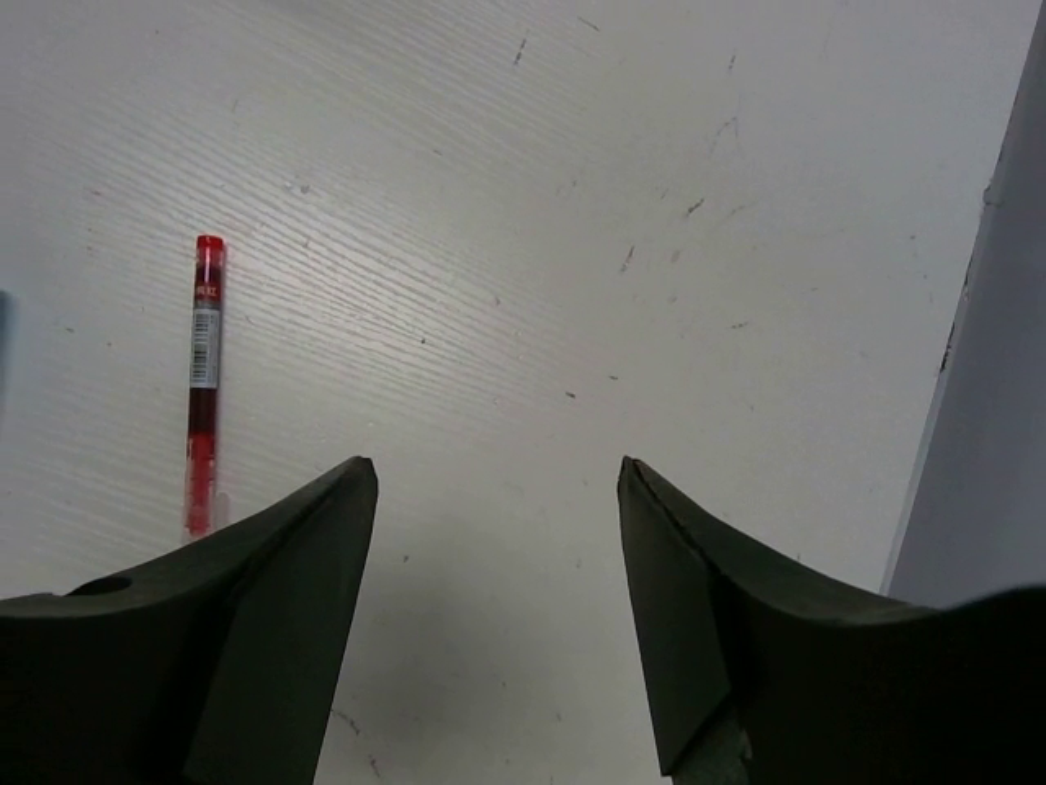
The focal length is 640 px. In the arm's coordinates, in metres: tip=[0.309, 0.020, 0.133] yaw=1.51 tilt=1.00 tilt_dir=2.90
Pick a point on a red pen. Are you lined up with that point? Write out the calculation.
Red pen: at (201, 448)
Spot straight below the gripper: (431, 465)
Gap right in the image ≈ -0.087 m
Gap up in the image ≈ 0.007 m
Image right, in the arm's axes = (cos(yaw), sin(yaw)) = (cos(1.51), sin(1.51)) = (0.061, 0.998)
Image up, in the arm's axes = (-sin(yaw), cos(yaw)) = (-0.998, 0.061)
Move = gap right × image right + gap up × image up = -0.087 × (0.061, 0.998) + 0.007 × (-0.998, 0.061) = (-0.012, -0.086) m
New position = tip + move = (0.309, 0.020) + (-0.012, -0.086) = (0.297, -0.066) m
Distance to move = √((-0.012)² + (-0.086)²) = 0.087 m
Lined up (within 0.02 m)? 0.087 ≥ 0.02, so no
